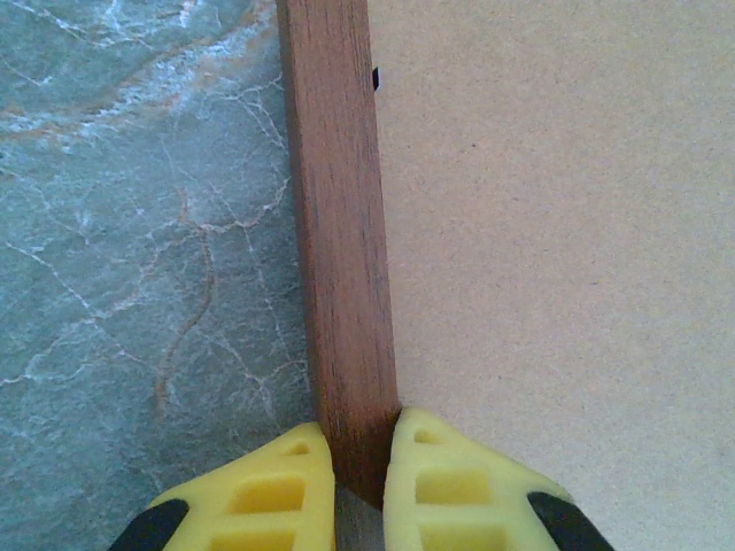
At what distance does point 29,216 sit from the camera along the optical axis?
8.4 centimetres

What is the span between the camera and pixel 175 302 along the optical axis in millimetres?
91

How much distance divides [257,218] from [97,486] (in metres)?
0.062

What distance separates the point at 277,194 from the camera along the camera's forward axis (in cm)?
9.5

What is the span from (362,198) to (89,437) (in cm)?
7.1

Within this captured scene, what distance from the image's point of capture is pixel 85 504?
3.47 inches

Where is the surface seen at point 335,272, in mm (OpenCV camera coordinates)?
(-5, -1, 86)

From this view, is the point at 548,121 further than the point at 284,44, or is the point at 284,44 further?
the point at 548,121

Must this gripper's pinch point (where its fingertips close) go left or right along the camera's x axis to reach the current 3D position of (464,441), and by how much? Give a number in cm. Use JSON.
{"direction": "right", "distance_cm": 1.7}

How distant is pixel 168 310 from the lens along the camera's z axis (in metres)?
0.091

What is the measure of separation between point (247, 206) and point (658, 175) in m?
0.105

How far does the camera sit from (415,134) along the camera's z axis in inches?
3.94

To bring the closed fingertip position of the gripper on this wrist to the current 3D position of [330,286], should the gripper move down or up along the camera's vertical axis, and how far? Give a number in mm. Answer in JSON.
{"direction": "up", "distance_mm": 33}

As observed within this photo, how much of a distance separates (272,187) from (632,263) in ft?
0.304

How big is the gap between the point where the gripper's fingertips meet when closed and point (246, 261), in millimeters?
46

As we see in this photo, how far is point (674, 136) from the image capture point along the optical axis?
0.389ft

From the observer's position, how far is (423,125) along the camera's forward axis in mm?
100

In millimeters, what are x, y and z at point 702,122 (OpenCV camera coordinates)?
(92, -42, 121)

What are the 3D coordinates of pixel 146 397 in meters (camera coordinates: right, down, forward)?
(-0.043, 0.024, 0.090)

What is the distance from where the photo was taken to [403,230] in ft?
0.328

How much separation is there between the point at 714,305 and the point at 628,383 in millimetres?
35

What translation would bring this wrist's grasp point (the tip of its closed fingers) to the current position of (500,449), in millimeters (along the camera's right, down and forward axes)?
(32, 7, 15)

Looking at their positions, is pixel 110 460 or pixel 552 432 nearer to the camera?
pixel 110 460

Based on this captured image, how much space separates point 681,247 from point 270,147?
11.0cm
